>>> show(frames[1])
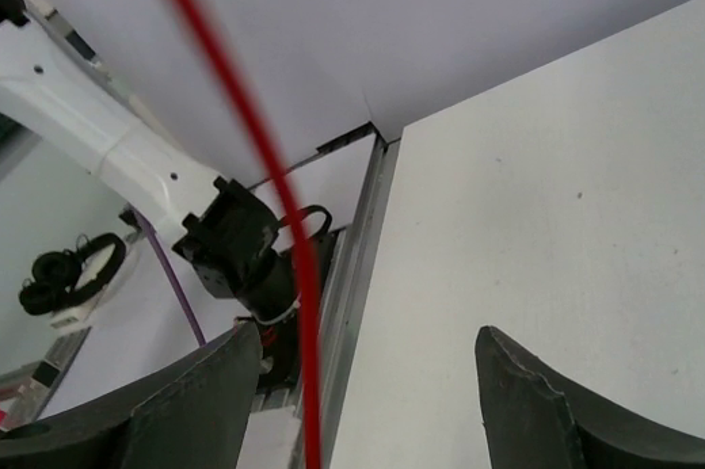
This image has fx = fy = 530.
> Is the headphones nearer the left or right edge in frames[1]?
left
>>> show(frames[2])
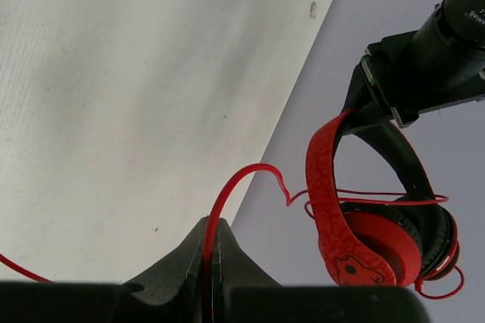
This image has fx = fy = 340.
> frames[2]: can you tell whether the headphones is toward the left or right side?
right
